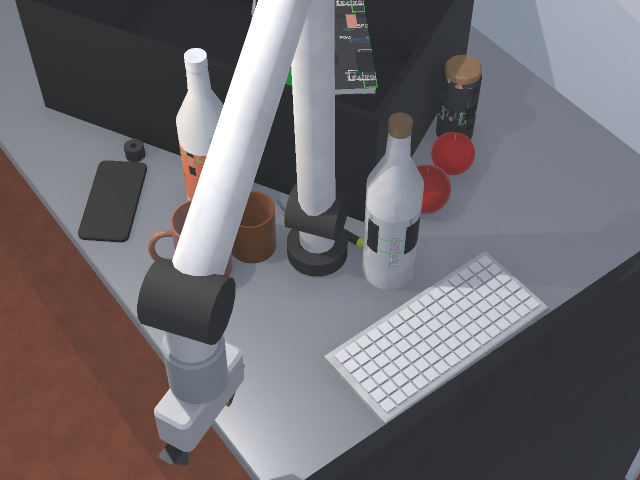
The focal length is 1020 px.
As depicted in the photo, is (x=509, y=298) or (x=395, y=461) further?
(x=509, y=298)

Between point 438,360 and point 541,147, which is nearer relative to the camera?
point 438,360

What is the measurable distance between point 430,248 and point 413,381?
0.801 feet

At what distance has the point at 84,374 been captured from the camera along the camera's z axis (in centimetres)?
243.8

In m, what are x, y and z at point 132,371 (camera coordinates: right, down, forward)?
(-0.450, 0.316, 2.443)

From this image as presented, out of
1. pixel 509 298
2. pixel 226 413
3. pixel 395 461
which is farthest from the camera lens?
pixel 509 298

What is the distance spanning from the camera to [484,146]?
5.421 feet

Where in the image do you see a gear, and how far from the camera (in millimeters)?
[134,150], 1614 millimeters

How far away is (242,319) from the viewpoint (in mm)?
1438

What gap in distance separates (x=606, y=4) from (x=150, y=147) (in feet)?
2.52

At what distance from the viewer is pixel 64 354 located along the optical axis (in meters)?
2.47

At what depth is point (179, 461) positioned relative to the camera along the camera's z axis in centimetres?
111.8

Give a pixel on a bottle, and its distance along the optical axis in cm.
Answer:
(393,211), 133.6 cm

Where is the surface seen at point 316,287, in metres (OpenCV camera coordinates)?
(-0.005, 0.069, 1.473)

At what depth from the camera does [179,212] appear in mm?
1434

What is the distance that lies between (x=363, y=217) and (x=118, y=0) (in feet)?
2.03

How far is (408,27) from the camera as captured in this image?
1.75m

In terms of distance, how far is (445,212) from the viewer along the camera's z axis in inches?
61.54

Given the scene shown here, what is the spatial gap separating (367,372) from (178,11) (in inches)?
33.24
